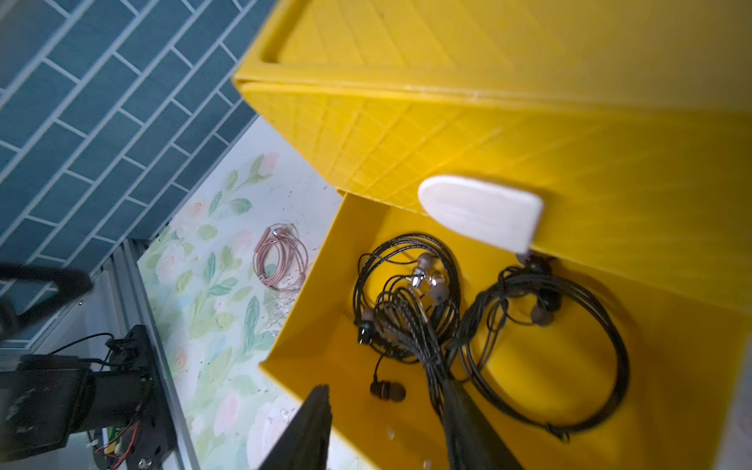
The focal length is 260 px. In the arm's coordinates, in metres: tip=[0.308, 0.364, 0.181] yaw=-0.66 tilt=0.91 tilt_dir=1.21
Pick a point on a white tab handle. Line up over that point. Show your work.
White tab handle: pixel (479, 211)
Spot straight below the gripper: (426, 381)
Error right in the image: about 0.040 m
Error up in the image: about 0.048 m
Image right, in the arm's axes = (cos(yaw), sin(yaw)) = (cos(-0.66), sin(-0.66)) = (0.790, -0.613)
Image up, in the arm's axes = (-sin(yaw), cos(yaw)) = (0.613, 0.790)
Move = error right * image right + error up * image up = 0.040 * (0.790, -0.613) + 0.048 * (0.613, 0.790) = (0.061, 0.013) m
Target = tip + move = (0.308, 0.364) + (0.061, 0.013) = (0.369, 0.377) m
Distance to move = sqrt(0.061^2 + 0.013^2) = 0.062 m
Lined up before moving (within 0.02 m)? 0.062 >= 0.02, so no
